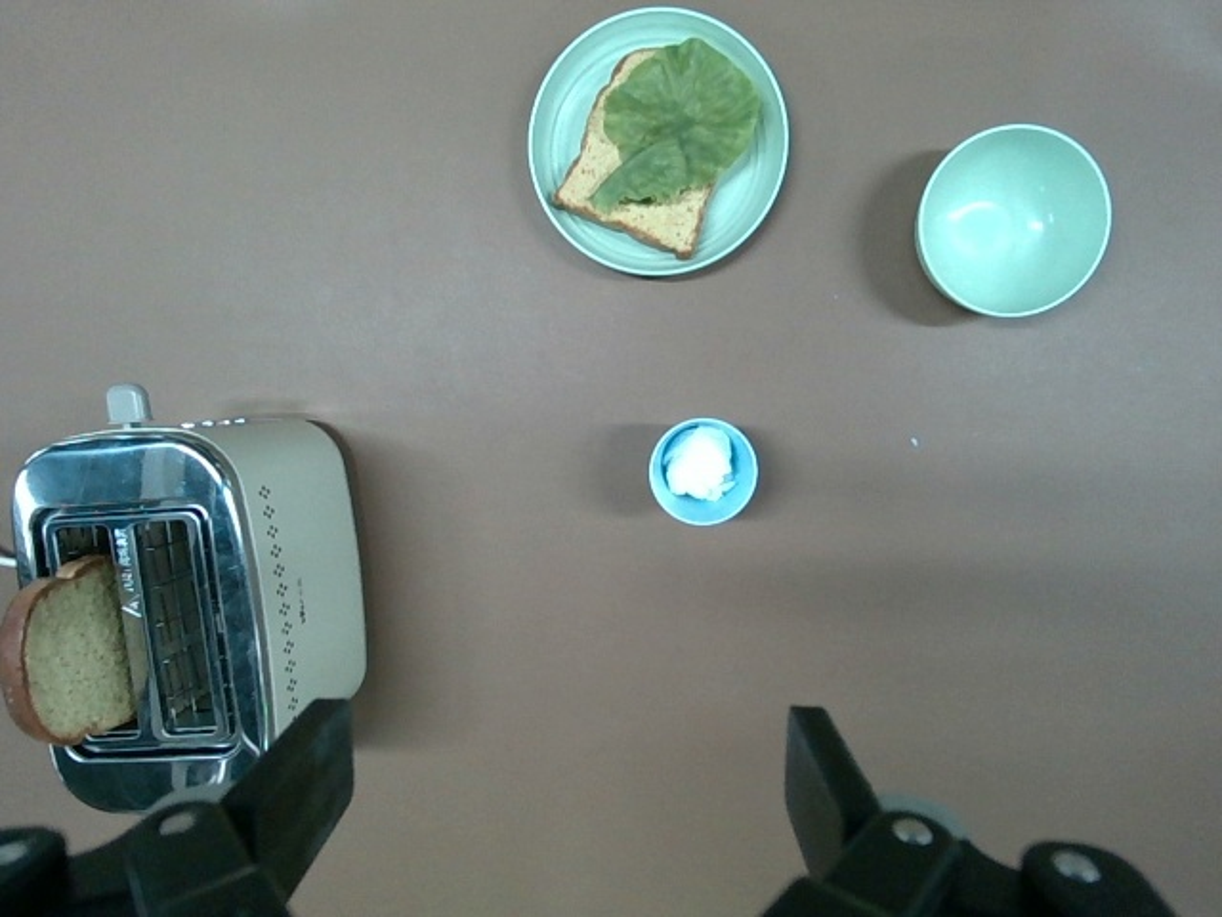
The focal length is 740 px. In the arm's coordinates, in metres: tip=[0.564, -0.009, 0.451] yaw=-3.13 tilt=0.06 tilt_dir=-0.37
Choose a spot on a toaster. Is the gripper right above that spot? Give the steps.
Toaster: pixel (222, 520)
Spot straight below the gripper: (636, 505)
Error right in the picture ≈ -0.252 m
Error up in the picture ≈ 0.014 m, ignoring height (the point only appears below the landing spot because of the viewpoint)
Picture right, in the arm's axes = (cos(yaw), sin(yaw)) = (cos(-3.13), sin(-3.13)) = (-1.000, -0.012)
Picture up, in the arm's axes = (-sin(yaw), cos(yaw)) = (0.012, -1.000)
Move = error right × picture right + error up × picture up = -0.252 × (-1.000, -0.012) + 0.014 × (0.012, -1.000) = (0.252, -0.011) m
Goal = tip + move = (0.564, -0.009) + (0.252, -0.011) = (0.816, -0.020) m
Length of the move = √(0.252² + (-0.011)²) = 0.252 m
Lined up (within 0.02 m)? 0.252 ≥ 0.02, so no
